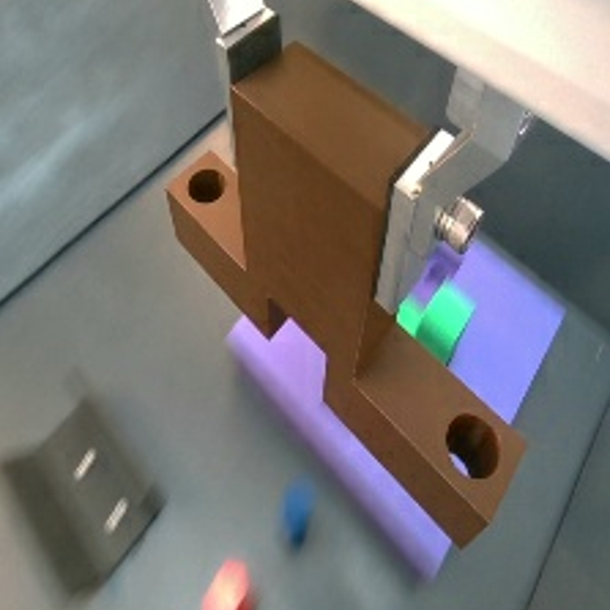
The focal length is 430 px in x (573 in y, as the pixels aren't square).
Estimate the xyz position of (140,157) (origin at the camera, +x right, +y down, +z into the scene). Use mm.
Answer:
(-211, -143, 542)

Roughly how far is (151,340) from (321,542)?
234 millimetres

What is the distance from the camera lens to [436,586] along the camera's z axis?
36.7 centimetres

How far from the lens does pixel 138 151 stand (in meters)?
0.540

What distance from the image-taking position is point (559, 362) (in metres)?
0.456

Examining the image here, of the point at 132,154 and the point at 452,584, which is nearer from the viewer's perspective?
the point at 452,584

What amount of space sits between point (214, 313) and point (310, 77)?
0.354 meters

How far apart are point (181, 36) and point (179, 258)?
0.242 m

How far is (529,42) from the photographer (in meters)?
0.063

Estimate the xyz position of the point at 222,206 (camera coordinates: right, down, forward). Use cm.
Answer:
(-4.1, -3.7, 21.3)

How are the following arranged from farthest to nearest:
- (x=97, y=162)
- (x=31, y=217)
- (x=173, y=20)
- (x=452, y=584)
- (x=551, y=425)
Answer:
(x=173, y=20)
(x=97, y=162)
(x=31, y=217)
(x=551, y=425)
(x=452, y=584)

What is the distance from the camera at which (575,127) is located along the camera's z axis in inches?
2.50

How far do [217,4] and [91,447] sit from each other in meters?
0.365

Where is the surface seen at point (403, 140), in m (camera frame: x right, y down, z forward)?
(0.029, -0.036, 0.125)

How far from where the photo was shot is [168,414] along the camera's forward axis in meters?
0.423

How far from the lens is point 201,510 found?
388mm

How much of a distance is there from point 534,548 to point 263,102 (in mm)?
392

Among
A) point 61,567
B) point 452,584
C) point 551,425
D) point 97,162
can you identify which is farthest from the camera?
point 97,162

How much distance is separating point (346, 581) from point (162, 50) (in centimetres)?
52.1

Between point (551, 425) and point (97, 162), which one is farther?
point (97, 162)

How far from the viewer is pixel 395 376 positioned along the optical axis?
6.90 inches

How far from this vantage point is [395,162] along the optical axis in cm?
12.1

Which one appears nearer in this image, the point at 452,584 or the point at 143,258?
the point at 452,584
